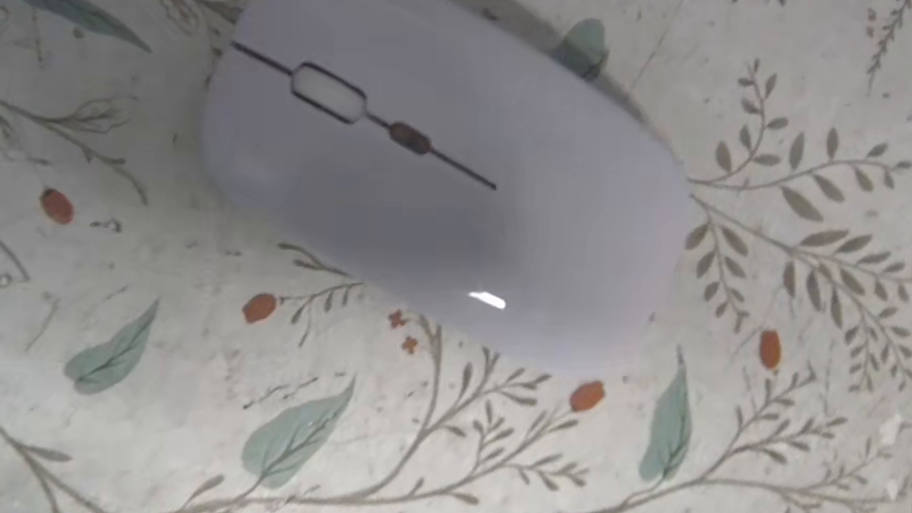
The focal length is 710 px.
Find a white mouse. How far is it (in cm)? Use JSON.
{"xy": [414, 141], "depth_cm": 14.0}
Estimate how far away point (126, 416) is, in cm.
16.3
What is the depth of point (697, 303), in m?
0.177
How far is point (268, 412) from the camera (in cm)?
16.7
